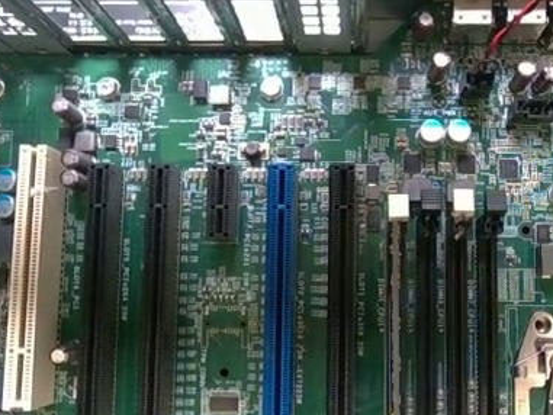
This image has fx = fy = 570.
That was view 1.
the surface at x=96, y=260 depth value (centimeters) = 20.1
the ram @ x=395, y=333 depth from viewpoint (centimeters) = 18.7
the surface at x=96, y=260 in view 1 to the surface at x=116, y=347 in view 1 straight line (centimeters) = 3.0
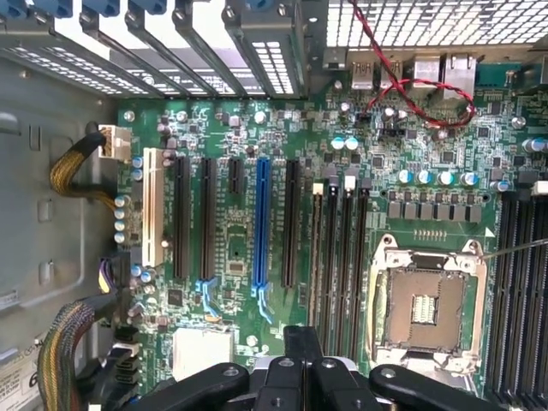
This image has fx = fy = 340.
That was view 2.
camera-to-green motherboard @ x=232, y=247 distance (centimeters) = 25.2
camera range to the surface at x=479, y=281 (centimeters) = 22.7
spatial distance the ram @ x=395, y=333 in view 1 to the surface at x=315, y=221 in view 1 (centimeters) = 4.7
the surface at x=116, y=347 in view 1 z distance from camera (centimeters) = 19.9
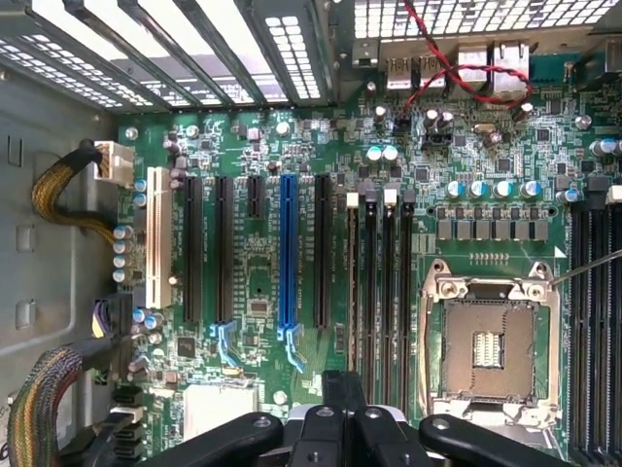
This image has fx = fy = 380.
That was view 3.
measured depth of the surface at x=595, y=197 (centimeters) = 19.4
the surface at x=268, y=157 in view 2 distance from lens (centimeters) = 24.3
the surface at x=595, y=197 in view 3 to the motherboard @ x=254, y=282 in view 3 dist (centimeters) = 19.3
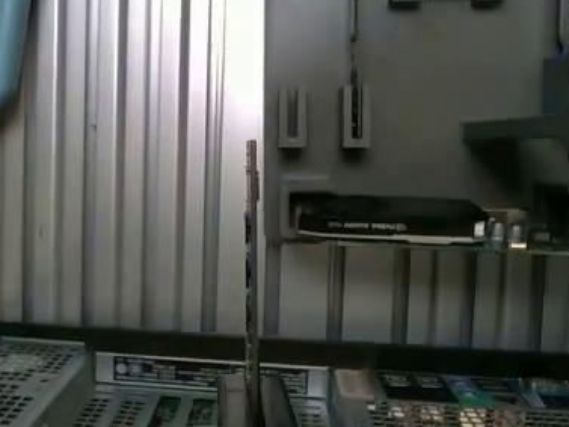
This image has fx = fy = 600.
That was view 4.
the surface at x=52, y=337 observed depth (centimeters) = 36.7
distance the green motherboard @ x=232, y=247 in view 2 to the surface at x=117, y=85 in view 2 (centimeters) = 13.5
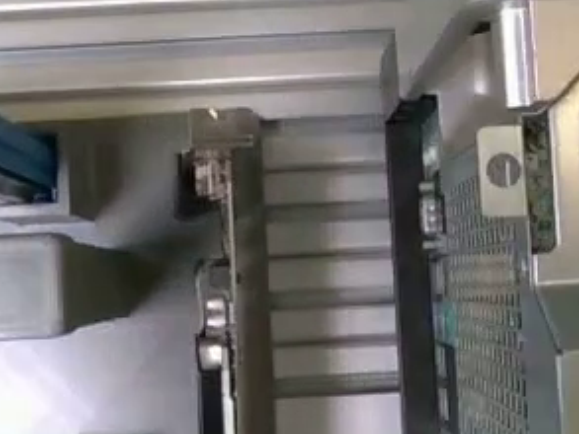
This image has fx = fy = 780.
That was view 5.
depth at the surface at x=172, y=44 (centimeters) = 36.4
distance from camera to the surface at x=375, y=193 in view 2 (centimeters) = 23.4
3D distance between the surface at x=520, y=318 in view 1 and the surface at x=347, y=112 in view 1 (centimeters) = 9.3
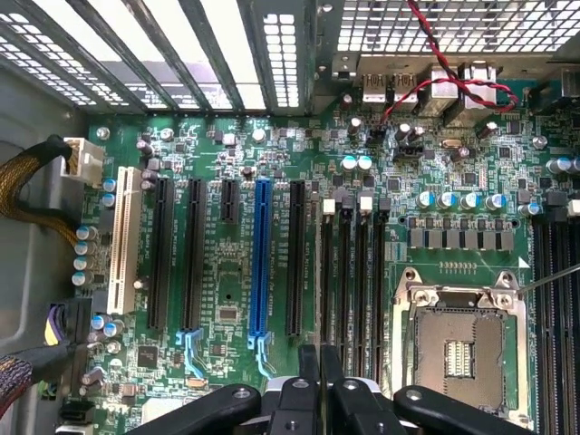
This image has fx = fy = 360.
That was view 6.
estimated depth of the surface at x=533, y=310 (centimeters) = 20.6
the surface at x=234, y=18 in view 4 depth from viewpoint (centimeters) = 35.6
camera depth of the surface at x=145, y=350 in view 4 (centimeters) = 36.4
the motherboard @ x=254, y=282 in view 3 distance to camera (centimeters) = 23.8
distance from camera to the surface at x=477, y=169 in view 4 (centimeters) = 36.7
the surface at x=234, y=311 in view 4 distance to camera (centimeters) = 37.7
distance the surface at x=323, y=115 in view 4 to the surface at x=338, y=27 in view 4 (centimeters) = 5.3
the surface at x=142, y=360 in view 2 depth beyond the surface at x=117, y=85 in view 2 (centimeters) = 4.8
